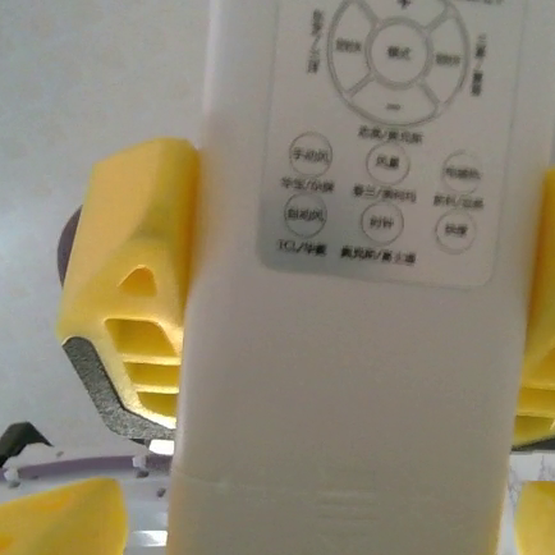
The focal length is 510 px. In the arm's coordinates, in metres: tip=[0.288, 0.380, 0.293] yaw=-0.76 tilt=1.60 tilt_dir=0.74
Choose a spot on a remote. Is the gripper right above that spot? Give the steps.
Remote: pixel (377, 131)
Going straight down, the gripper lands: right of the picture
Offset right in the picture ≈ 0.063 m (measured parallel to the ground, though from here the point appears left of the landing spot)
Offset up in the picture ≈ -0.005 m
Picture right, in the arm's axes = (cos(yaw), sin(yaw)) = (cos(-0.76), sin(-0.76)) = (0.725, -0.689)
Picture up, in the arm's axes = (-sin(yaw), cos(yaw)) = (0.689, 0.725)
Move = offset right × picture right + offset up × picture up = 0.063 × (0.725, -0.689) + (-0.005) × (0.689, 0.725) = (0.042, -0.047) m
New position = tip + move = (0.288, 0.380) + (0.042, -0.047) = (0.330, 0.333) m
Distance to move = √(0.042² + (-0.047)²) = 0.063 m
Lined up (within 0.02 m)? 0.063 ≥ 0.02, so no
